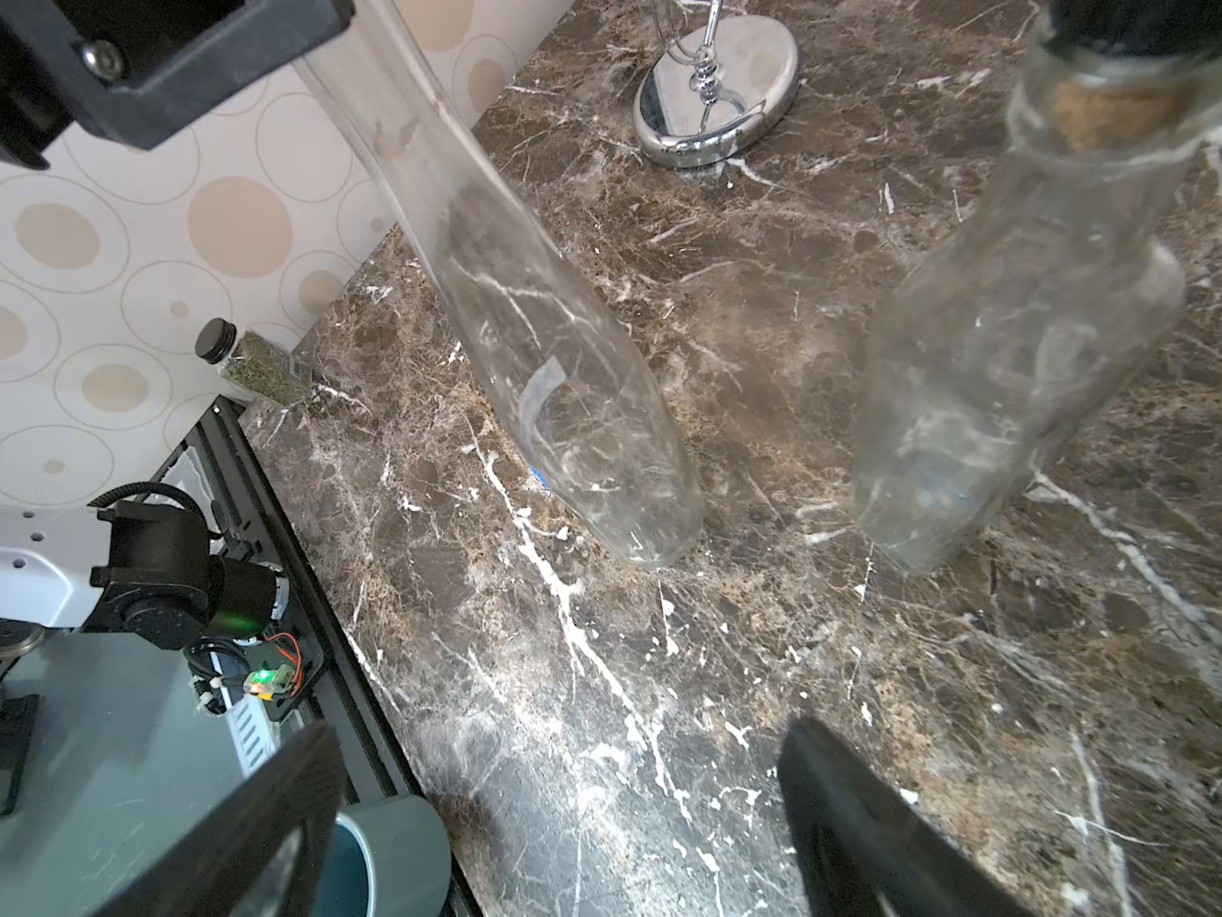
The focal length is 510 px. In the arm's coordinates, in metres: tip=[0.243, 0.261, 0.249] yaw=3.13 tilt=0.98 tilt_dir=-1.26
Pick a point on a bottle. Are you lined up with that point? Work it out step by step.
Bottle: at (1029, 316)
Spot straight below the gripper: (741, 729)
Offset right in the picture ≈ 0.102 m
Offset up in the picture ≈ 0.084 m
Picture right, in the arm's axes = (cos(yaw), sin(yaw)) = (cos(3.13), sin(3.13)) = (-1.000, 0.012)
Picture up, in the arm's axes = (-sin(yaw), cos(yaw)) = (-0.012, -1.000)
Move = offset right × picture right + offset up × picture up = 0.102 × (-1.000, 0.012) + 0.084 × (-0.012, -1.000) = (-0.103, -0.083) m
Goal = tip + move = (0.243, 0.261) + (-0.103, -0.083) = (0.140, 0.178) m
Distance to move = √((-0.103)² + (-0.083)²) = 0.132 m
Lined up (within 0.02 m)? 0.132 ≥ 0.02, so no
